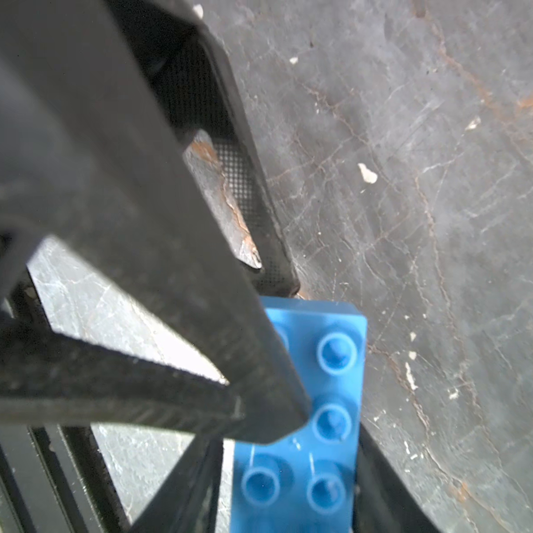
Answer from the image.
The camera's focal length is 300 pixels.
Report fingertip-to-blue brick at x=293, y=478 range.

2 cm

